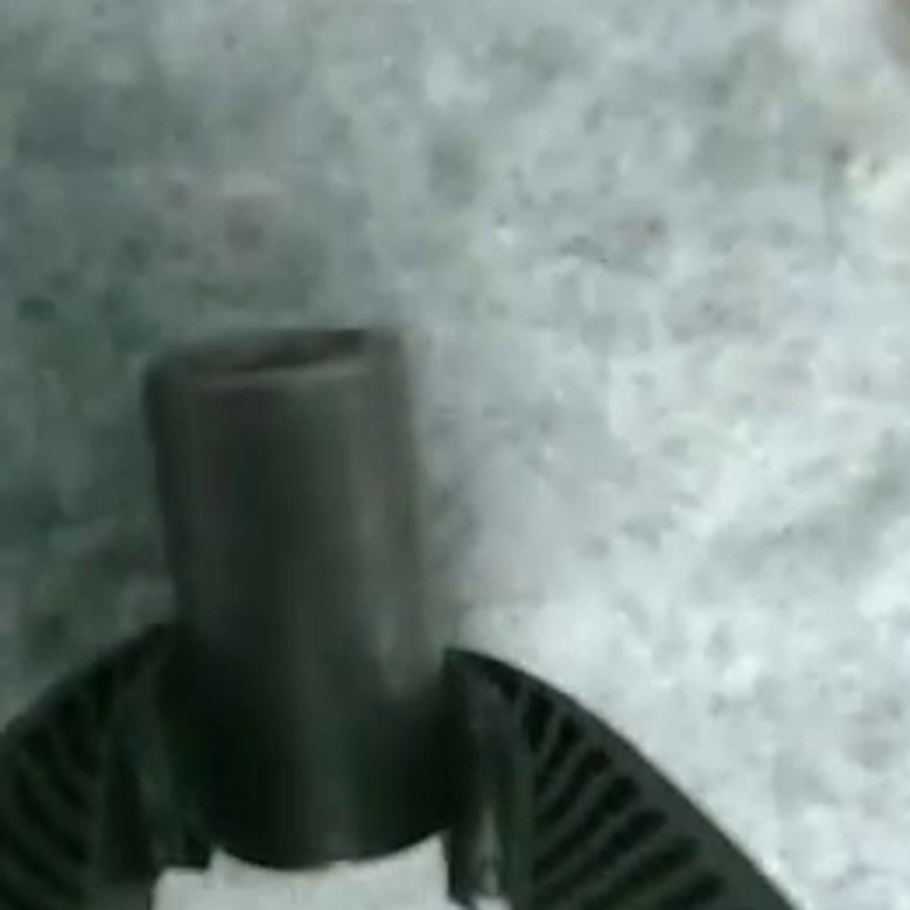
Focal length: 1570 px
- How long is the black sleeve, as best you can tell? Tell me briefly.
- I'd put the black sleeve at 3.7 centimetres.
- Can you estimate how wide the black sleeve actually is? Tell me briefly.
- About 1.8 centimetres across.
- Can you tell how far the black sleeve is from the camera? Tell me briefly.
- I'd estimate 10.4 centimetres.
